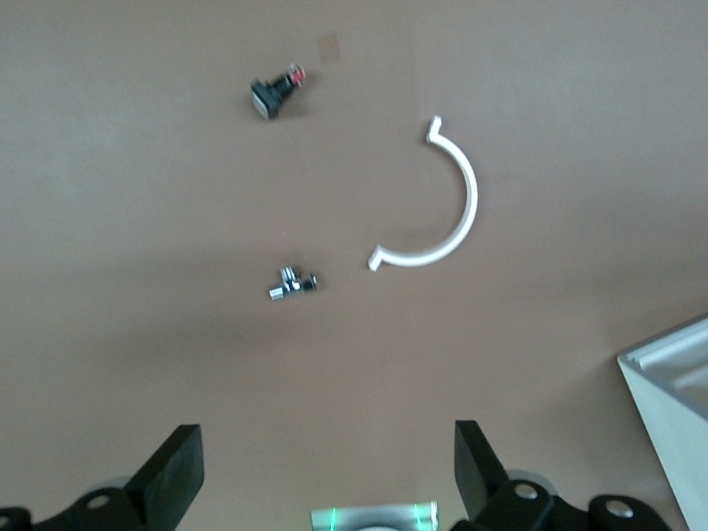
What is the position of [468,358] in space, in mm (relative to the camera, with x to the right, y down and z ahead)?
(151, 121, 585)

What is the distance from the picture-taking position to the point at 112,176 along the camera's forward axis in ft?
1.714

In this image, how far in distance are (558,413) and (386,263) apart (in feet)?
1.084

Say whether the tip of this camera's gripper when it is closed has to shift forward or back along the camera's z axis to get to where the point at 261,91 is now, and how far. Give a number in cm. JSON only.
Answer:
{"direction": "forward", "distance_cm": 29.4}

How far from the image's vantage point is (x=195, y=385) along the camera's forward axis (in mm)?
592

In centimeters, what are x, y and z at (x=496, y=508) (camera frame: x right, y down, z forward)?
(3.2, 5.6, 10.0)

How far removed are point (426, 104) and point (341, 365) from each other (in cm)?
35.1

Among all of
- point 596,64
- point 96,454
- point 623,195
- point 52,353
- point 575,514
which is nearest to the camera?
point 575,514

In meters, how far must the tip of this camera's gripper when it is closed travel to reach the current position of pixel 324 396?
0.449

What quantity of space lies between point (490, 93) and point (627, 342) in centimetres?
38.2

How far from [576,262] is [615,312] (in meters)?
0.092

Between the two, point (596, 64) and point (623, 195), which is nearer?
point (596, 64)

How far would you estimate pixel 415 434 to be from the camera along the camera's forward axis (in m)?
0.612

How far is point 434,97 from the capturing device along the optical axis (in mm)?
503

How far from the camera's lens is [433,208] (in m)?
0.534

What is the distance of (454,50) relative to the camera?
49.1 centimetres

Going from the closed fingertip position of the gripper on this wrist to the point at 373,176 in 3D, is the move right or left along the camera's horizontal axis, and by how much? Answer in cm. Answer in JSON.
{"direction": "right", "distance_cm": 3.0}

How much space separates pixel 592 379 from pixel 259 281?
0.477 meters

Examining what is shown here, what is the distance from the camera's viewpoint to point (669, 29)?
0.488 m

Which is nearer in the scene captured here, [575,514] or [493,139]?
[575,514]

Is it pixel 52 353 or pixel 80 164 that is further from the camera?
pixel 52 353

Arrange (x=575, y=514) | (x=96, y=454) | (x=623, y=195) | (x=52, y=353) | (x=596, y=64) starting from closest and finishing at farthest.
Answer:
(x=575, y=514), (x=596, y=64), (x=623, y=195), (x=52, y=353), (x=96, y=454)

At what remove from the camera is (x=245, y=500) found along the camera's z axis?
0.638 m

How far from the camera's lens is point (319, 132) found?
512mm

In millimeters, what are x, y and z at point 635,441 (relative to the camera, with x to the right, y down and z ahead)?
(405, 250, 618)

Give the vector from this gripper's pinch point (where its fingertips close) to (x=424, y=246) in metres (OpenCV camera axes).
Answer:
(0.095, -0.093, 0.382)

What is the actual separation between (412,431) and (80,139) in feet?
1.887
